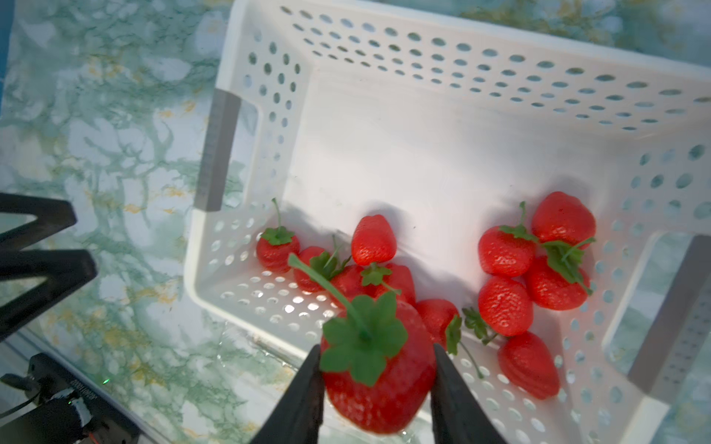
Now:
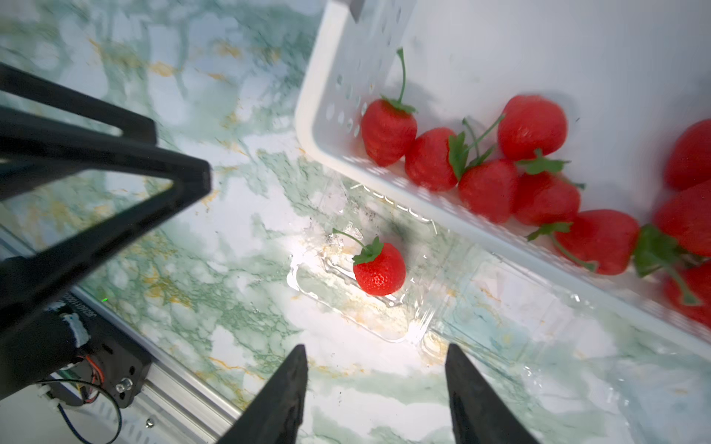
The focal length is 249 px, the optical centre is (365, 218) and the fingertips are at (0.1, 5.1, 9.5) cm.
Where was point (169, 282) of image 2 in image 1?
[148, 367]
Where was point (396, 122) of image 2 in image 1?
[278, 249]
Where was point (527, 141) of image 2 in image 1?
[365, 257]
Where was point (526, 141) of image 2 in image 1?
[365, 257]
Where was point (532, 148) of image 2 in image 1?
[369, 262]
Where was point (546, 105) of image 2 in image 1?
[374, 230]
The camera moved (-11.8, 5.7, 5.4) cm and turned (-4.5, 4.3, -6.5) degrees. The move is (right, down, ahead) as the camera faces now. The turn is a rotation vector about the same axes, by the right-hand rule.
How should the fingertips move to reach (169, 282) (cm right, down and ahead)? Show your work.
Same point in image 1: (148, 367)
Lens distortion: small
With the camera's turn undone = (148, 367) rotated by (4.5, -4.3, 6.5) degrees = (107, 324)
Shift in x = 107 - 169 = -62 px
Pixels from centre = 107 - 365 = -258 px
Depth = (focal length * move right - pixels from centre * move ahead) / shift = (249 * (-11.8) - (-258) * 5.4) / (-62) = (-2938.2 - (-1393.2)) / (-62) = -1545 / (-62) = 24.9 cm
Right of the camera ≈ -19.7 cm
Down from the camera ≈ 6.1 cm
From the fingertips = (right, down, depth) - fingertips = (-19.7, 6.1, 24.9) - (0.1, 5.1, 9.5) = (-19.8, 1.0, 15.4) cm
Is that point where the fingertips would close? no
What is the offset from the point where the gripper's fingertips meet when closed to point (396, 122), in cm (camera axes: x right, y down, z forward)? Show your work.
Same point in image 1: (278, 249)
Lens distortion: small
With the camera's turn undone = (278, 249) rotated by (4.5, -4.3, 6.5) degrees = (255, 219)
Shift in x = 255 - 396 = -141 px
Pixels from centre = 255 - 365 = -110 px
Depth = (focal length * move right - pixels from centre * move ahead) / shift = (249 * (-11.8) - (-110) * 5.4) / (-141) = (-2938.2 - (-594)) / (-141) = -2344.2 / (-141) = 16.6 cm
Right of the camera ≈ 2.1 cm
Down from the camera ≈ -6.0 cm
From the fingertips = (right, down, depth) - fingertips = (2.1, -6.0, 16.6) - (0.1, 5.1, 9.5) = (2.0, -11.1, 7.1) cm
Is that point where the fingertips would close? no
